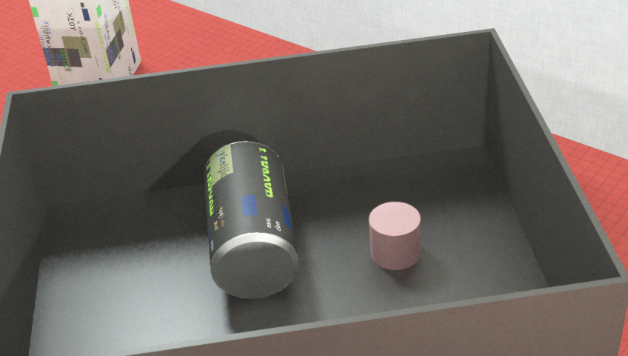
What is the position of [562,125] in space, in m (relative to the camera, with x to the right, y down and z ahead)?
(0.336, -0.071, 1.341)

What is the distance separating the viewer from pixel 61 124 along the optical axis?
32.17 inches

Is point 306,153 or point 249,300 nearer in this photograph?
point 249,300

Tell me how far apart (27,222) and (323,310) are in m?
0.246

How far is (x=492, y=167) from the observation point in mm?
863

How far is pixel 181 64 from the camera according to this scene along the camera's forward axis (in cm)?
103.8

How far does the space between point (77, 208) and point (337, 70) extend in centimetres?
25.6

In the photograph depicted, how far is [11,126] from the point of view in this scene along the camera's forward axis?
30.58 inches

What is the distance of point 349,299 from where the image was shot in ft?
2.471

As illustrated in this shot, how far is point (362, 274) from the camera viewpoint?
0.773m

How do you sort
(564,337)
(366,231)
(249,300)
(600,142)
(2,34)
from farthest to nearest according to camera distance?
1. (600,142)
2. (2,34)
3. (366,231)
4. (249,300)
5. (564,337)

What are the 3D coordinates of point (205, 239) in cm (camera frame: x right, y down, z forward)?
(-8.9, 5.0, 81.8)

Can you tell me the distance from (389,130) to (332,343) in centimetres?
31.7

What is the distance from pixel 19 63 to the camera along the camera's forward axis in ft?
3.489

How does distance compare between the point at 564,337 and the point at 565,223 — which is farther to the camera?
the point at 565,223

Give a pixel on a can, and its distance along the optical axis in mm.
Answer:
(249, 221), 731 mm

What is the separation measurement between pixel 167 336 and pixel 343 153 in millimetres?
237

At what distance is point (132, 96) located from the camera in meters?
0.809
